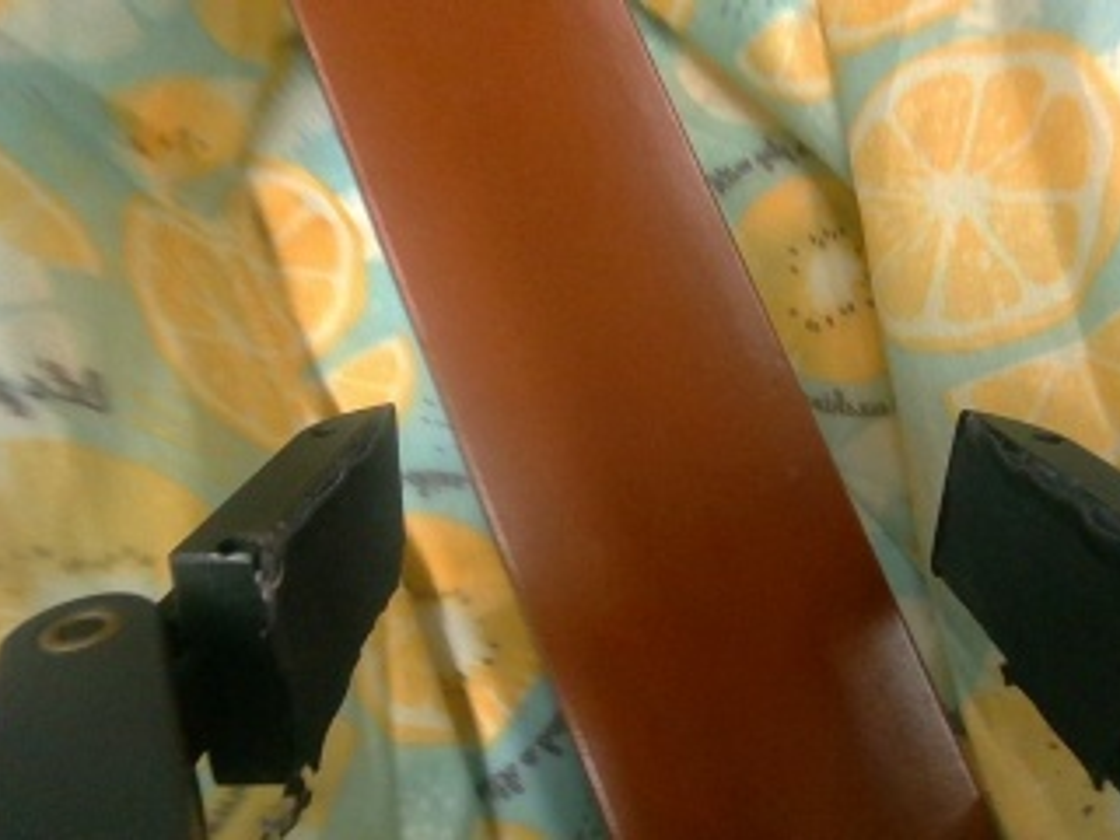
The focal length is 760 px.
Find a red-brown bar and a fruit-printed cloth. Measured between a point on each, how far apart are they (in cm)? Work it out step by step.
Red-brown bar: pixel (750, 708), depth ≈ 10.3 cm
Fruit-printed cloth: pixel (1023, 257), depth ≈ 11.3 cm
Gap in the image plane ≈ 7.7 cm
Depth gap = 11.3 - 10.3 = 1.0 cm
Total distance = sqrt(gap in the image plane^2 + depth gap^2) = sqrt(7.7^2 + 1.0^2) = 7.8 cm
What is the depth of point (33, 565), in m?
0.086
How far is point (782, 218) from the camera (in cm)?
17.0
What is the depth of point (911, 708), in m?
0.105
